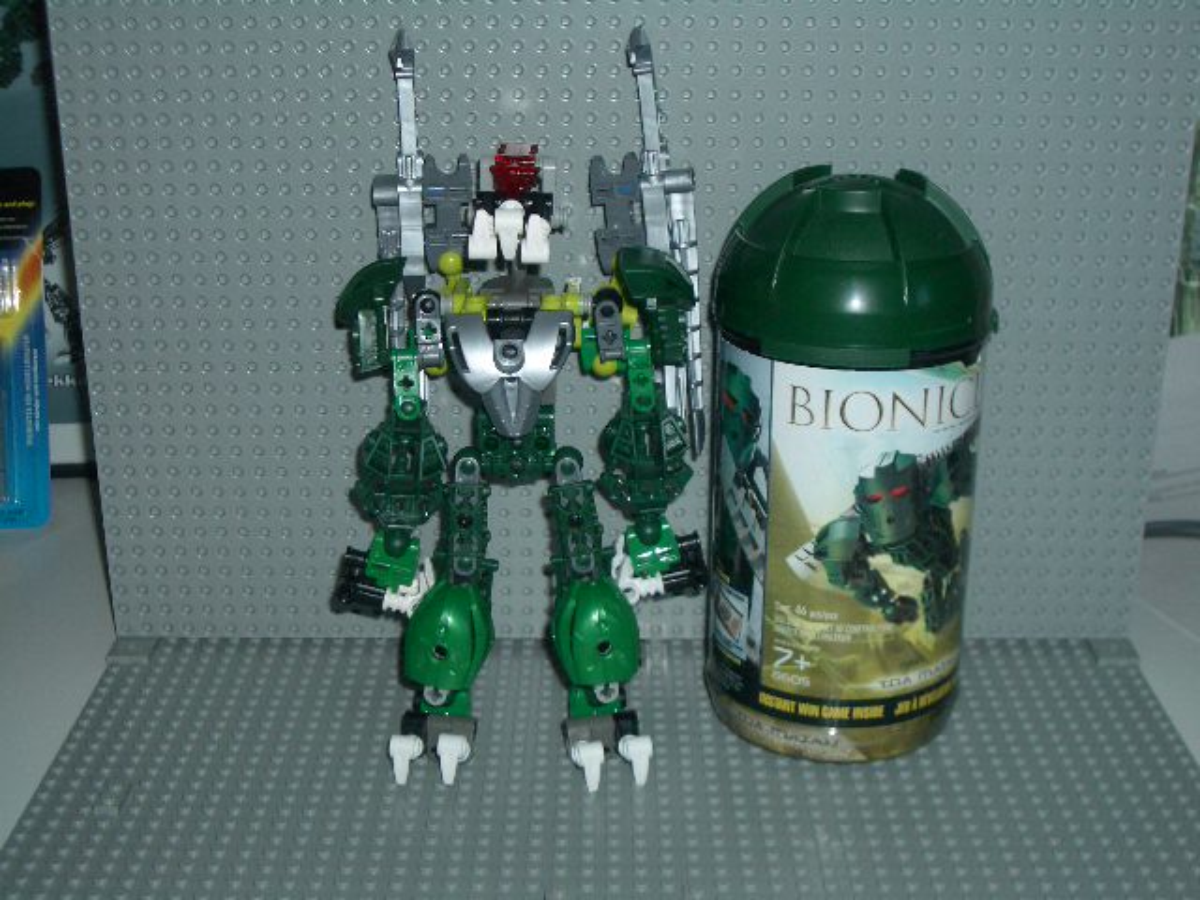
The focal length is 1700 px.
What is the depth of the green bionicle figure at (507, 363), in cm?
53.8
